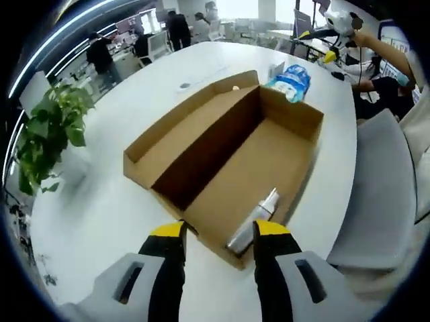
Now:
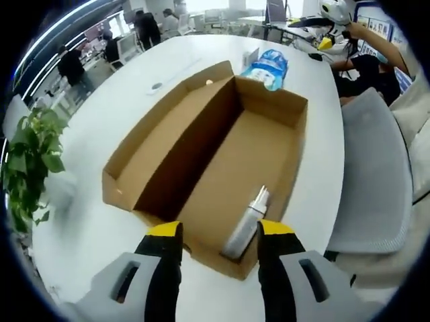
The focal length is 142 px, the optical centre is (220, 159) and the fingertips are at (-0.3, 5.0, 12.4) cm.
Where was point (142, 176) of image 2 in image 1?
[161, 163]
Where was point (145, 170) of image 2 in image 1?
[165, 159]
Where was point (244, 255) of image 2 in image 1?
[246, 250]
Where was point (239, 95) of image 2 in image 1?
[262, 104]
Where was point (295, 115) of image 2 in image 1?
[311, 127]
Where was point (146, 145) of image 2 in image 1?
[169, 137]
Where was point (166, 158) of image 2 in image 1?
[186, 151]
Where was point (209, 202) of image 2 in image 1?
[222, 197]
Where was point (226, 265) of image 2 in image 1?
[230, 256]
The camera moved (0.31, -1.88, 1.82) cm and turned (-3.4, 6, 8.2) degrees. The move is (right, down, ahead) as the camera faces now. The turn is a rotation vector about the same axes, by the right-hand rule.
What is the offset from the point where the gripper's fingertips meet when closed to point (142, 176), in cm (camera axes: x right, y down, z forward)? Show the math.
Same point in image 1: (161, 163)
Lens distortion: too large to triangulate
Depth by eye ~ 17.5 cm
Right of the camera ~ -10.7 cm
Down from the camera ~ 2.3 cm
Offset = (right, down, depth) - fingertips = (-10.7, 2.3, 17.5) - (-0.3, 5.0, 12.4) = (-10.4, -2.7, 5.1) cm
Between the fingers? no
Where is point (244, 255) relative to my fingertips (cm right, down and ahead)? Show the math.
Same point in image 1: (246, 250)
Lens distortion: too large to triangulate
Depth by eye ~ 16.6 cm
Right of the camera ~ 3.4 cm
Down from the camera ~ 13.6 cm
Offset = (right, down, depth) - fingertips = (3.4, 13.6, 16.6) - (-0.3, 5.0, 12.4) = (3.7, 8.6, 4.2) cm
Between the fingers? no
